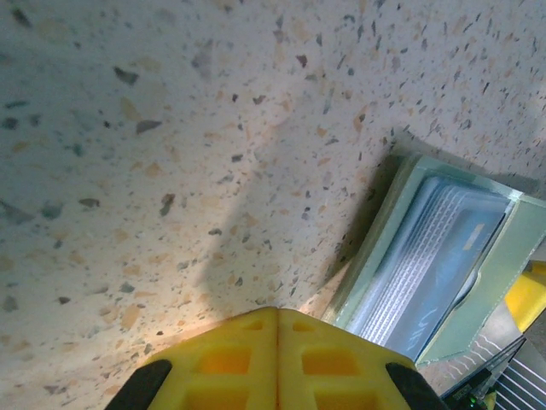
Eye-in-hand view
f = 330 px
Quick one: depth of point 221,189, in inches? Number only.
2.5
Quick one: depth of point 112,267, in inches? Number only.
2.3
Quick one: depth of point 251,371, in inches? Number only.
2.4
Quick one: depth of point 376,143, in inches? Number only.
3.3
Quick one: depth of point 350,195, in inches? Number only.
3.5
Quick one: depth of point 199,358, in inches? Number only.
2.6
